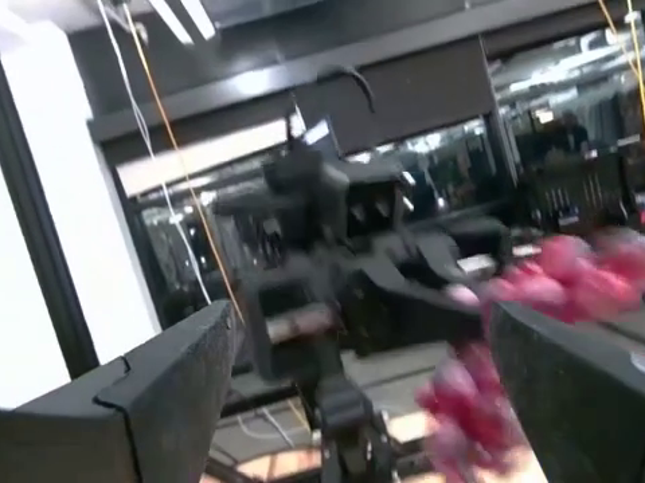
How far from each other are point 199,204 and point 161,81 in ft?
3.40

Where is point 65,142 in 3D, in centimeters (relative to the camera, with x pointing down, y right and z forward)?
(-74.4, -193.7, 325.7)

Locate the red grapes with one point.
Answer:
(547, 302)

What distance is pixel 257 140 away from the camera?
11.875 feet

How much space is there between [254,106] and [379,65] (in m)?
1.07

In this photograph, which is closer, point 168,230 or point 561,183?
point 561,183

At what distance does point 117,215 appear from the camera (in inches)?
140.98

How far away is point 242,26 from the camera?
11.309 ft

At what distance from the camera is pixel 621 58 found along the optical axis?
3.53m

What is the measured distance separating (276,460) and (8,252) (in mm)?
2408

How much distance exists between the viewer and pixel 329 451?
0.77m

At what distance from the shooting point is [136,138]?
11.852 ft

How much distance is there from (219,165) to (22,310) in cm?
178.1

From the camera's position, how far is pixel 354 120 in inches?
139.79

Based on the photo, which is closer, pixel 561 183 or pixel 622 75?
pixel 561 183

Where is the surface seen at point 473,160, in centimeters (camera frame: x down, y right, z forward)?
(-67.9, 126.1, 360.9)

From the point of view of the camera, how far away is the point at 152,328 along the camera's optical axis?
3.69 m

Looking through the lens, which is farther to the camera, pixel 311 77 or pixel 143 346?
pixel 311 77
